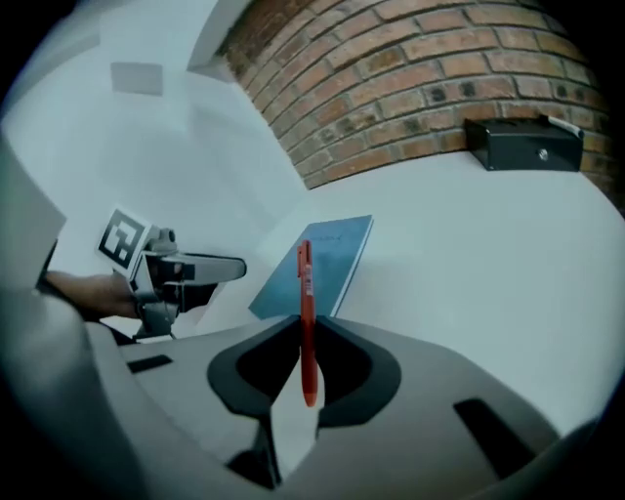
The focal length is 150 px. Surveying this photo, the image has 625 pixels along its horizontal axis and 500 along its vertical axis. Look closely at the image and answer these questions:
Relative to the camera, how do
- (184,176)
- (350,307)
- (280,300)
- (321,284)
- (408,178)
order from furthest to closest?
(184,176) > (408,178) > (280,300) > (321,284) > (350,307)

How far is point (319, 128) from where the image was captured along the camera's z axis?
387 mm

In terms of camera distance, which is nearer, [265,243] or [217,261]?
[217,261]

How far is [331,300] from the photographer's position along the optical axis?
0.521 ft

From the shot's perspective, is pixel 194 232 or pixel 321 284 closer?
pixel 321 284

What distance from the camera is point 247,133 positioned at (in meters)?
0.41

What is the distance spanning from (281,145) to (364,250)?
52.1 centimetres

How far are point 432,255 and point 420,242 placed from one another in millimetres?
24

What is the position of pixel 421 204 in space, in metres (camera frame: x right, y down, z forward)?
(0.174, -0.066, 0.196)

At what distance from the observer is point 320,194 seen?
47.1 centimetres

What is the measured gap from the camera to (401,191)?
0.25 meters

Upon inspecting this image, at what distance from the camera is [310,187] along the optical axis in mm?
581

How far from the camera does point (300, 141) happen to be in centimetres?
44.8

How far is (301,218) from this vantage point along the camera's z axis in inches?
16.04

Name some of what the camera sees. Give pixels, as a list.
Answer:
- red pen (305, 317)

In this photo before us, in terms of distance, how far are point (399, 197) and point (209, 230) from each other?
0.50 m

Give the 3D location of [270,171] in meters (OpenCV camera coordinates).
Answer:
(-0.145, -0.267, 0.483)

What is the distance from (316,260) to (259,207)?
1.110ft
